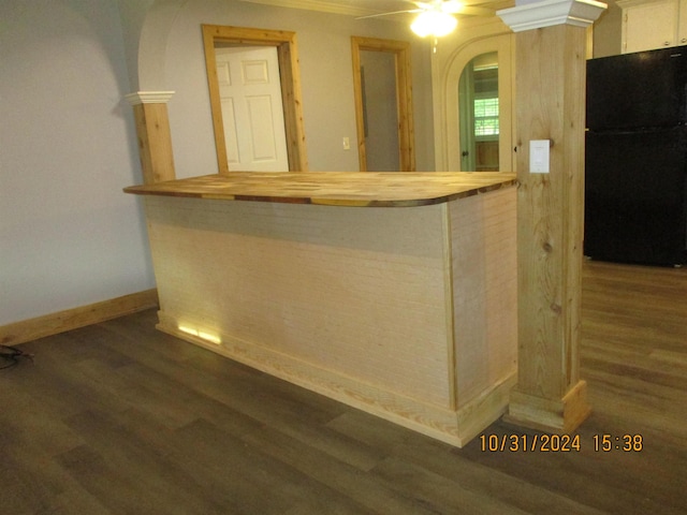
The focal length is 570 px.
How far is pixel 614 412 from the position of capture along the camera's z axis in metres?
2.39

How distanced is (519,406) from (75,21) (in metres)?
3.68

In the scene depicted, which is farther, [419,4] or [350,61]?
[350,61]

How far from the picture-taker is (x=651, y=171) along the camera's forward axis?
4.35m

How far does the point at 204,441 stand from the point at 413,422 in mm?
884

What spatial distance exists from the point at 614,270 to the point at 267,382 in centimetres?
300

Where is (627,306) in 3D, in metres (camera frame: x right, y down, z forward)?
(1.80, 0.31, 3.63)

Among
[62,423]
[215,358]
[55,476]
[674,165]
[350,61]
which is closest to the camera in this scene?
[55,476]

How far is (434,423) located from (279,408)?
74cm

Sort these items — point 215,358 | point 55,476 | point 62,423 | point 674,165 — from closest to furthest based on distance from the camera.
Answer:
point 55,476
point 62,423
point 215,358
point 674,165

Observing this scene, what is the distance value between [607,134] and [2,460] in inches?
177

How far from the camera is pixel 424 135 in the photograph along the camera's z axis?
21.3ft

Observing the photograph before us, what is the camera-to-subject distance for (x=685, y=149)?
4191mm

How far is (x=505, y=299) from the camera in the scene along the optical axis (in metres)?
2.51

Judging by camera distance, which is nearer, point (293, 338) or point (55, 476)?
point (55, 476)

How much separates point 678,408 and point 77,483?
95.6 inches

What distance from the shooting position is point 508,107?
6.08 meters

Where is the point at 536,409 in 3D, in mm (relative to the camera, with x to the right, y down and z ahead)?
(780, 615, 2316)

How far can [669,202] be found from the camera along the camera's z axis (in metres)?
4.32

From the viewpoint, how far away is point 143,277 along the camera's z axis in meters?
4.40

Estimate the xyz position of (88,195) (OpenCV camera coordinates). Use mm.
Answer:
(-1800, -436, 4039)

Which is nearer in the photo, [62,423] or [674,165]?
[62,423]

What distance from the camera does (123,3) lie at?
3.96 m
